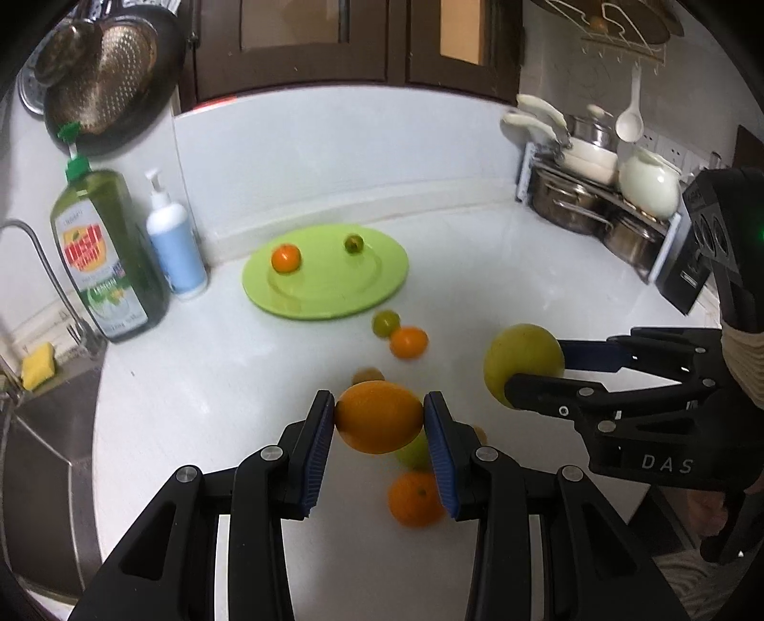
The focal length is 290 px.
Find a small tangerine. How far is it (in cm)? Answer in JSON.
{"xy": [286, 259], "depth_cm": 36.5}
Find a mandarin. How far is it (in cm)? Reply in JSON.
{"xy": [408, 341], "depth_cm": 27.0}
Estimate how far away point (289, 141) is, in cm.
36.6
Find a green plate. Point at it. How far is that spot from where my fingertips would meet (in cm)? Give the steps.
Where the fingertips would meet: at (377, 400), depth: about 13.1 cm
Green plate: at (330, 293), depth: about 35.2 cm
Forward = object depth - fingertip depth = 35.2 - 13.1 = 22.1 cm
Right of the fingertips: about -5.8 cm
Down from the fingertips: about -7.2 cm
Total distance = sqrt(forward^2 + right^2 + down^2) = sqrt(22.1^2 + (-5.8)^2 + (-7.2)^2) = 24.0 cm
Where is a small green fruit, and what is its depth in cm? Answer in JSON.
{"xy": [353, 244], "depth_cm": 40.3}
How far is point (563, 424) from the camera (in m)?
0.23
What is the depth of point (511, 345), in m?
0.15
